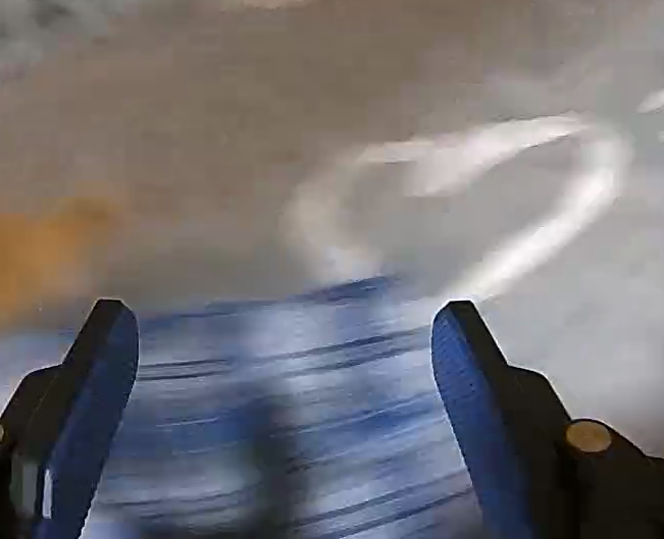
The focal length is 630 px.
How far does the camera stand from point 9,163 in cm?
40.3

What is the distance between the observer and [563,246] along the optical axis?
0.209m

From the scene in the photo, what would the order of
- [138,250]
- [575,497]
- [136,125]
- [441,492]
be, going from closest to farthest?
[575,497]
[441,492]
[138,250]
[136,125]

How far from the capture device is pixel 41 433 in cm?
7.8

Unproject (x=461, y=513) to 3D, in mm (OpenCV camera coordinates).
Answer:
(35, 67, 160)

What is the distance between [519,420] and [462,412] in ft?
0.059

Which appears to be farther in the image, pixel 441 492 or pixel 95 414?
pixel 441 492

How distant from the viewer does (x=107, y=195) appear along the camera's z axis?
0.335 meters

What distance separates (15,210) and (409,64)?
254mm

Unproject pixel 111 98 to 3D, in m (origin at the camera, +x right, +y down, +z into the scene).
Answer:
(-0.159, -0.121, 0.422)

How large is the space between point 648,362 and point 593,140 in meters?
0.105

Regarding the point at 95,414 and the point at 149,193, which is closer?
the point at 95,414

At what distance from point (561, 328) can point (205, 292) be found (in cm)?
14.1

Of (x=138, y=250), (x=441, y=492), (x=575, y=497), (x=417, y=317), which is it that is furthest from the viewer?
(x=138, y=250)

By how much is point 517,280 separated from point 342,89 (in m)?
0.170

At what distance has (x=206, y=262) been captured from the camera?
0.270 metres

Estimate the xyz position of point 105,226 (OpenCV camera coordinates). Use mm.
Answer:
(-118, -20, 315)

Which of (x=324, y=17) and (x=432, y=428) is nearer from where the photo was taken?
(x=432, y=428)

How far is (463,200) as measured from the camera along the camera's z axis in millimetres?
241

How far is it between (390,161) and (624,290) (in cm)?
12.4

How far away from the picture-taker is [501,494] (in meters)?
0.083

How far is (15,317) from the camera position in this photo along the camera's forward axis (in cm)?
28.4

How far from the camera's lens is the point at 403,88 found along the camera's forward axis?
1.025 feet
